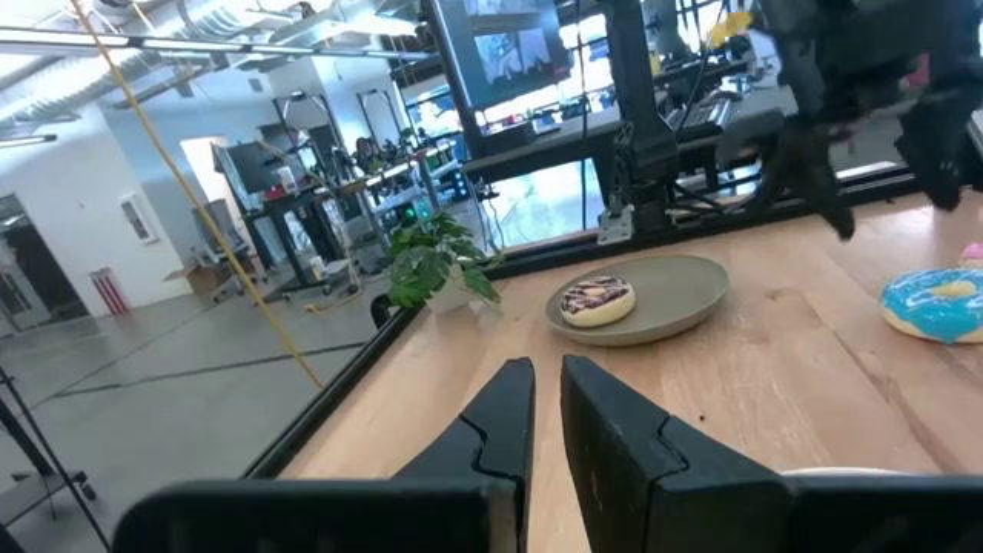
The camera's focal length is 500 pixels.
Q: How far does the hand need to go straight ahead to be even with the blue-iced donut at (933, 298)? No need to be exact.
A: Moving straight along its axis, the tool tip reaches the level of the blue-iced donut at (933, 298) after 24 cm.
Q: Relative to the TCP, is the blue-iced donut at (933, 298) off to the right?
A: Yes.
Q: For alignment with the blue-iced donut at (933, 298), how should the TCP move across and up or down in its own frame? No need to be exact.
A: The sideways and vertical offset from the gripper's axis to the blue-iced donut at (933, 298) is 31 cm right and 8 cm down.
